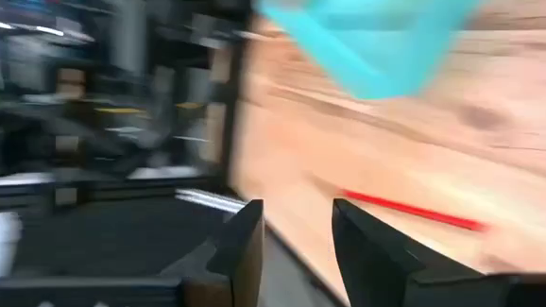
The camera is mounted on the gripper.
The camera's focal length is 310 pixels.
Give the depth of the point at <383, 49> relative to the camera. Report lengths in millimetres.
324 mm
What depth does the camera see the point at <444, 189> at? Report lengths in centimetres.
27.0 cm
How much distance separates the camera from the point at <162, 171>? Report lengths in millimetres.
616 mm
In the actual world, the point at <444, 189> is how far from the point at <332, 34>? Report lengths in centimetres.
23.4 cm
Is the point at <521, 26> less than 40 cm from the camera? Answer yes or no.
yes
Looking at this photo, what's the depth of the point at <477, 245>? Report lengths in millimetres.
247 mm
